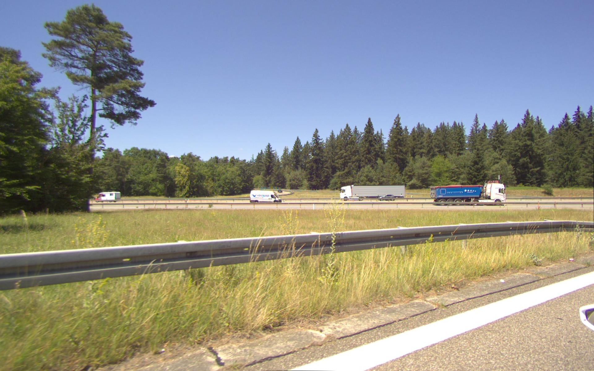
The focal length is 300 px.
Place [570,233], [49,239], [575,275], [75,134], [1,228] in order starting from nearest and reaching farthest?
[575,275]
[49,239]
[570,233]
[1,228]
[75,134]

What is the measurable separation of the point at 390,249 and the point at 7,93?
2126 centimetres

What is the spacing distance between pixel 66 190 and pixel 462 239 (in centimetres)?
2427

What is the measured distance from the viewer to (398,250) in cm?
582

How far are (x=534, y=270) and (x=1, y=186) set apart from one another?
22.5m

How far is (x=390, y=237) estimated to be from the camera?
526 centimetres

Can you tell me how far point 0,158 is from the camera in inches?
661

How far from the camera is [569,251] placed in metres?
7.30

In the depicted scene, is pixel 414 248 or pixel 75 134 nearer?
pixel 414 248

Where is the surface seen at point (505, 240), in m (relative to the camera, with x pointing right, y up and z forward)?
(4.85, -1.20, 7.17)

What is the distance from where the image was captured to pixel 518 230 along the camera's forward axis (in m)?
7.43

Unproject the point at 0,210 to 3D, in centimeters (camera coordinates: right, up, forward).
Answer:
(-1567, -115, 1596)

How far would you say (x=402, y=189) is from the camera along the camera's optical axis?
79985 millimetres

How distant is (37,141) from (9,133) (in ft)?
3.82

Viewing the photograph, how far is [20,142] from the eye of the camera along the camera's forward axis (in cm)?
1668

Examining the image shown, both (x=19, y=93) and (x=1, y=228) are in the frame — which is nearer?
(x=1, y=228)

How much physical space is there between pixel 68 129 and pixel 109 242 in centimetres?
2328

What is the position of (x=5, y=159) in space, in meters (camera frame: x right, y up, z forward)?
(-15.44, 1.42, 16.03)

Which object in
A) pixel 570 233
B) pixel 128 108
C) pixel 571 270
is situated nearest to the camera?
pixel 571 270

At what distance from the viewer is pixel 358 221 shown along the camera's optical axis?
15.2 metres

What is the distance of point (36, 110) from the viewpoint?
17.6 m

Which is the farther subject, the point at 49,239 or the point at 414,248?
the point at 49,239

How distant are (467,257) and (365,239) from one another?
1957mm
